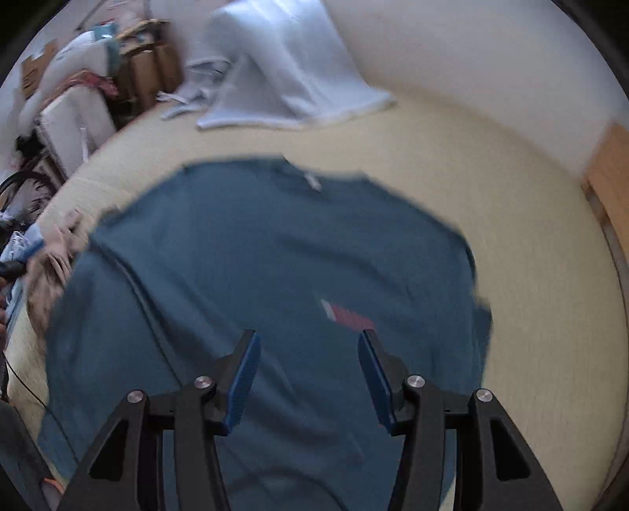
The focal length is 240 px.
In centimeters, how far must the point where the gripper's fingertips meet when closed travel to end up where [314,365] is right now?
8.3

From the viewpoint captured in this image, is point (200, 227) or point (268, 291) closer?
point (268, 291)

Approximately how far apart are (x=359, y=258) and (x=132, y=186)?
436 millimetres

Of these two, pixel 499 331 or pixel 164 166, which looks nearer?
pixel 499 331

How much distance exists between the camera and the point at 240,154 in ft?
1.22

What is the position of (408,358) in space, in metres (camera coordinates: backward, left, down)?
(-0.196, -0.088, 0.077)

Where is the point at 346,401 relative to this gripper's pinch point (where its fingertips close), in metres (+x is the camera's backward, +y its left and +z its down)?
(-0.053, -0.029, 0.073)

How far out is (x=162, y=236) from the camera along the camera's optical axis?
258mm

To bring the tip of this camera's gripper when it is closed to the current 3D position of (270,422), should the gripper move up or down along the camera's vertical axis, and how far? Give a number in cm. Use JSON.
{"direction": "down", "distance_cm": 9.0}

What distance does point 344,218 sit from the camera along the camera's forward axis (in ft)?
0.91

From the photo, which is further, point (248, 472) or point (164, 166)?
point (164, 166)

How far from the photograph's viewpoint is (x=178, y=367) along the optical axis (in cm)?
18.7

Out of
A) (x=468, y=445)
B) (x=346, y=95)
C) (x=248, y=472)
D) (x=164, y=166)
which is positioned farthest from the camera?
(x=346, y=95)

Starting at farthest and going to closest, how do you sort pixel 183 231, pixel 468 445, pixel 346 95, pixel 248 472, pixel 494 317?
pixel 346 95
pixel 183 231
pixel 494 317
pixel 248 472
pixel 468 445

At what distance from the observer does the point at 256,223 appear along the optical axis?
272 mm

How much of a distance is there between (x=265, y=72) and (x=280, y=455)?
717mm

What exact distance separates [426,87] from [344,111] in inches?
20.05

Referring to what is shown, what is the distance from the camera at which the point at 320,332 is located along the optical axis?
21.4 centimetres

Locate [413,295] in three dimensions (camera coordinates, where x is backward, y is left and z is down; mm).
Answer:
(-226, -103, 22)

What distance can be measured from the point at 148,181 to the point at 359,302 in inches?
16.61

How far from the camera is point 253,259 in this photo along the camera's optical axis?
9.64 inches

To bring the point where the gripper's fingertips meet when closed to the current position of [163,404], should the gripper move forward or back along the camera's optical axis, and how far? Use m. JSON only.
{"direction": "back", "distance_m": 0.067}

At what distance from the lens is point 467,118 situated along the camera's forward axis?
20.34 inches

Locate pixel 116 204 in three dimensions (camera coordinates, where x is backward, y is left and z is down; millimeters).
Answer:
(-328, 358, -125)

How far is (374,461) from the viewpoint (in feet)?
0.50

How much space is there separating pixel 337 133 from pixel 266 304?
356 mm

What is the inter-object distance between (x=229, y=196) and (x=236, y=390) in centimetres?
28.5
